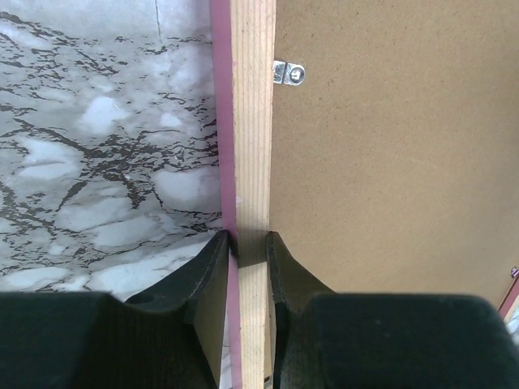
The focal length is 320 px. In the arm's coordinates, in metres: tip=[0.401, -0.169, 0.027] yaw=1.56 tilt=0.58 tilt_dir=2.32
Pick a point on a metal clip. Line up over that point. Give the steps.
Metal clip: at (287, 73)
Where the gripper would land: (247, 238)
Error right in the picture: about 0.020 m
Error up in the picture: about 0.071 m
Picture right, in the arm's axes = (cos(yaw), sin(yaw)) = (cos(1.56), sin(1.56)) = (0.011, 1.000)
Picture up, in the arm's axes = (-sin(yaw), cos(yaw)) = (-1.000, 0.011)
Move = error right * picture right + error up * picture up = 0.020 * (0.011, 1.000) + 0.071 * (-1.000, 0.011) = (-0.071, 0.021) m
New position = tip + move = (0.401, -0.169) + (-0.071, 0.021) = (0.330, -0.148) m
Distance to move = sqrt((-0.071)^2 + 0.021^2) = 0.074 m
Lined up before moving (within 0.02 m)? 0.074 >= 0.02, so no
